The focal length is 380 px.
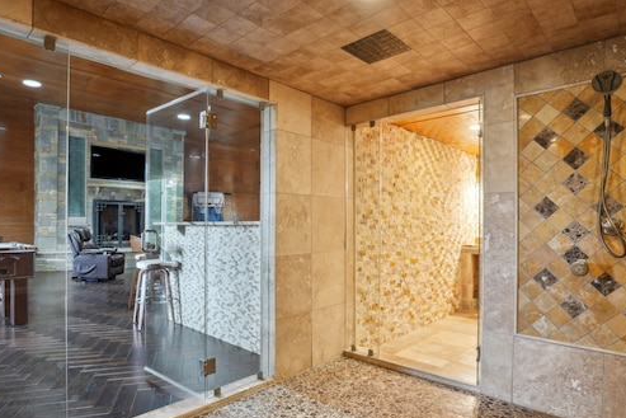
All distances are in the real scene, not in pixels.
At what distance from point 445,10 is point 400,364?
2.56 metres

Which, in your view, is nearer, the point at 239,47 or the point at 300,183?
the point at 239,47

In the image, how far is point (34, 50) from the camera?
2001 mm

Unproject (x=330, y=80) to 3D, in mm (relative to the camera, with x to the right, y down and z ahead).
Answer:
(134, -969, 2925)

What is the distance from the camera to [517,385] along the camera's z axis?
97.5 inches

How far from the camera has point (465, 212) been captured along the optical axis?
515 cm

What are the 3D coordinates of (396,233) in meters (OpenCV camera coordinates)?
(0.87, 0.26, 3.92)

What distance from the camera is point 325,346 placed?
10.6 ft

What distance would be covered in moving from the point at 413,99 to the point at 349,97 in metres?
0.53

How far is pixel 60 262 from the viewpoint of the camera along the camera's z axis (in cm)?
204

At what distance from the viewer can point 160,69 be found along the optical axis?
235 cm

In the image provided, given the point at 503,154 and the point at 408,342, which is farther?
the point at 408,342

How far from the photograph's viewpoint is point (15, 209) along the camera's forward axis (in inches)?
73.0

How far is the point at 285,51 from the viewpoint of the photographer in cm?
246

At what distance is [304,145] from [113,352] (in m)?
2.44

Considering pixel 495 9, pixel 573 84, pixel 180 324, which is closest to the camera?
pixel 495 9

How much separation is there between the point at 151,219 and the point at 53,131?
1050 mm

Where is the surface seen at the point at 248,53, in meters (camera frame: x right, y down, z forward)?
(-0.42, -1.00, 2.51)

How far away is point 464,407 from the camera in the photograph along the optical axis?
2.44 metres

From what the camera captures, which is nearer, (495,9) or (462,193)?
(495,9)

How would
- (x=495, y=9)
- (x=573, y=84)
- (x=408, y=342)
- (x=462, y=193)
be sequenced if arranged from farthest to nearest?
(x=462, y=193)
(x=408, y=342)
(x=573, y=84)
(x=495, y=9)

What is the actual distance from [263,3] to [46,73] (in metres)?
1.25

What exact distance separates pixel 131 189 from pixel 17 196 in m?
4.66
